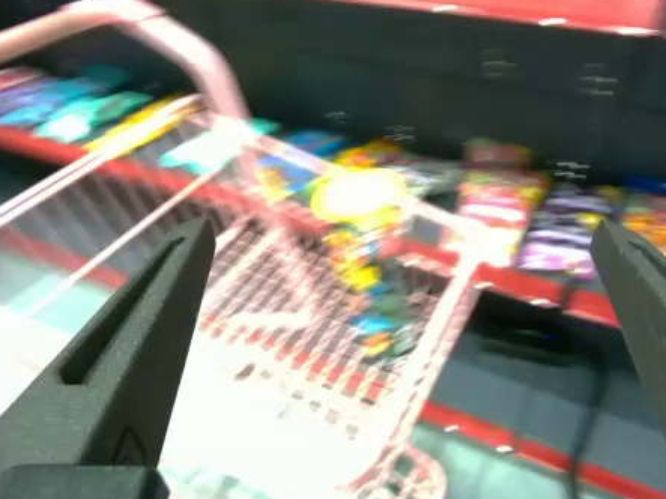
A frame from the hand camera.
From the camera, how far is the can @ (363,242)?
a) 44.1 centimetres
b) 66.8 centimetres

a

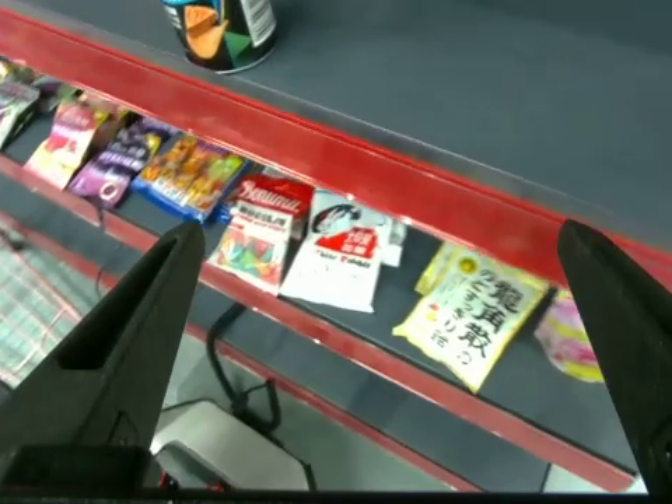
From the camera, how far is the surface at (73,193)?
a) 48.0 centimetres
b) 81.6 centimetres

b

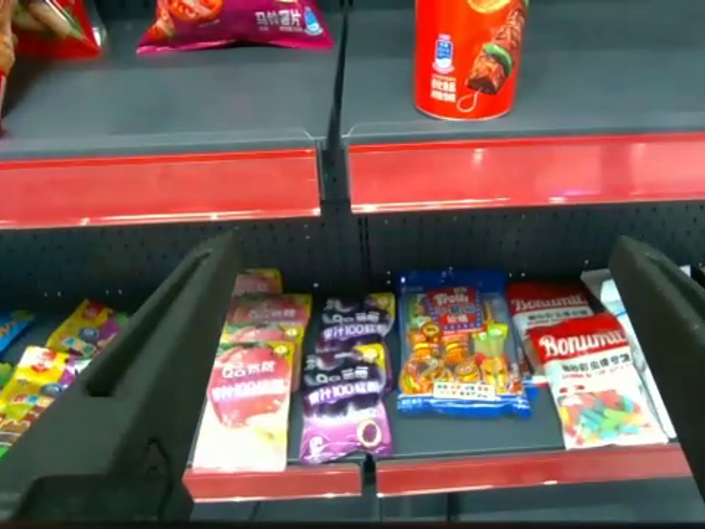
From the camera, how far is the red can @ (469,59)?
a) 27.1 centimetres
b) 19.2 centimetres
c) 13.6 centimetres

a

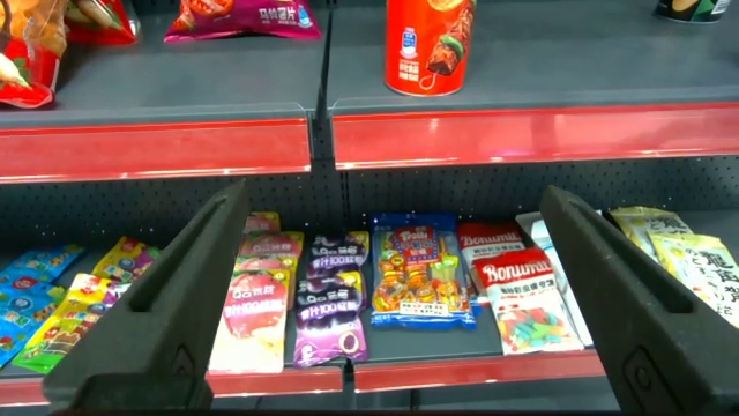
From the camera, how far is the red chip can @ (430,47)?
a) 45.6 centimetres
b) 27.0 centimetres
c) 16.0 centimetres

b

